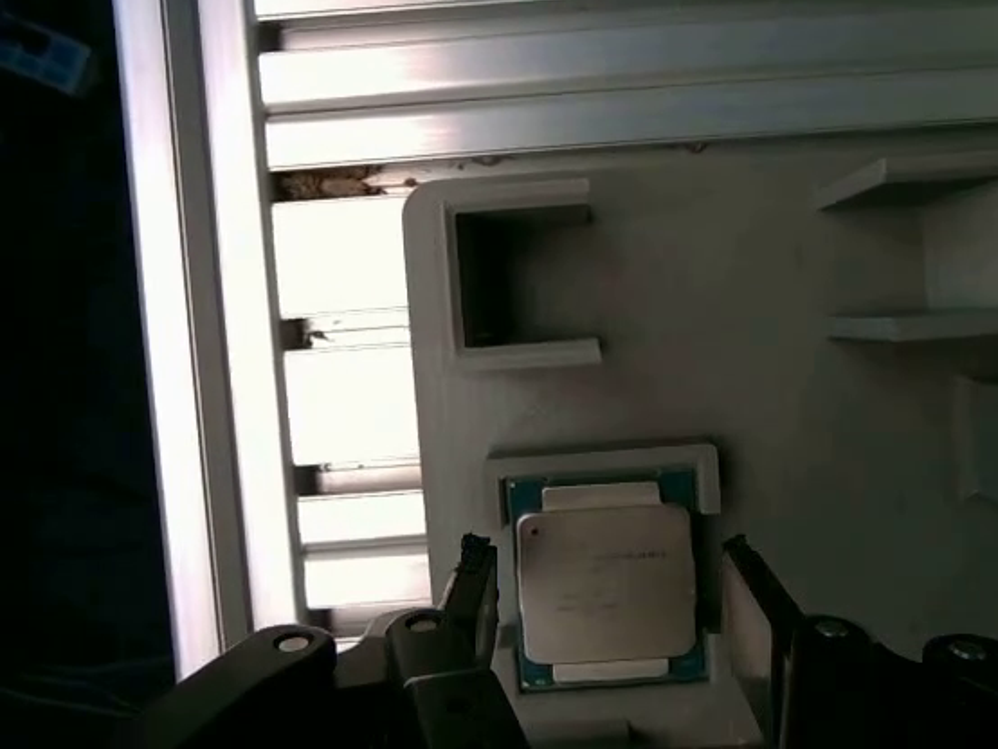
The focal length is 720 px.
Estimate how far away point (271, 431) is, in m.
0.193
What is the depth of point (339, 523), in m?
0.195
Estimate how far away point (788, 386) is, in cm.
18.7
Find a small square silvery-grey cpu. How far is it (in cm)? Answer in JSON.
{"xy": [606, 577], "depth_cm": 17.3}
